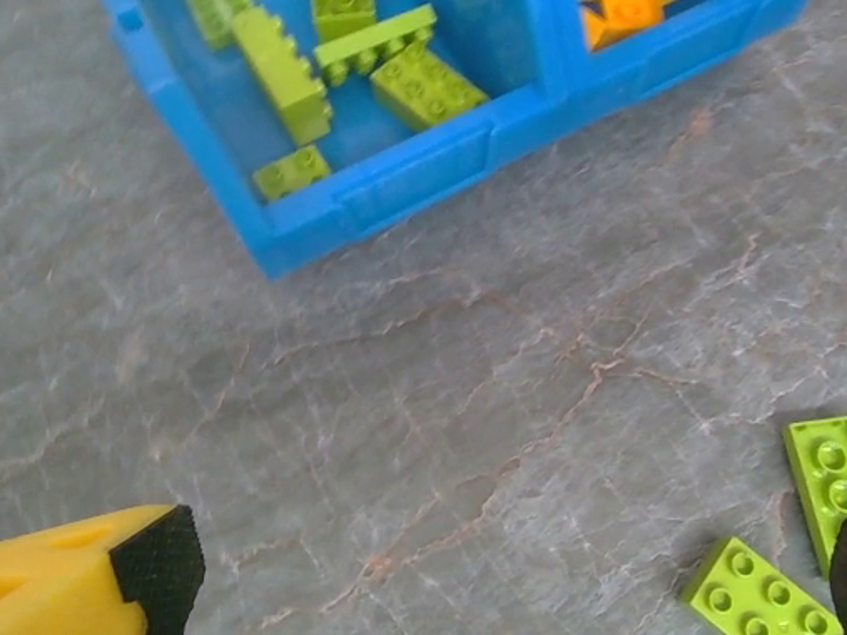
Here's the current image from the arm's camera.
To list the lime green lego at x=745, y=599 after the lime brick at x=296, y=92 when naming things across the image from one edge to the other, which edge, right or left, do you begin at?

left

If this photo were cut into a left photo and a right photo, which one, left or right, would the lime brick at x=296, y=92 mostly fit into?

left

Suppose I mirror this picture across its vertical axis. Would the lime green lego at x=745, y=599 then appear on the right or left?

left

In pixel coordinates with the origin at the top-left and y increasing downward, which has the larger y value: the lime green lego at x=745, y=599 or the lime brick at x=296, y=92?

the lime green lego

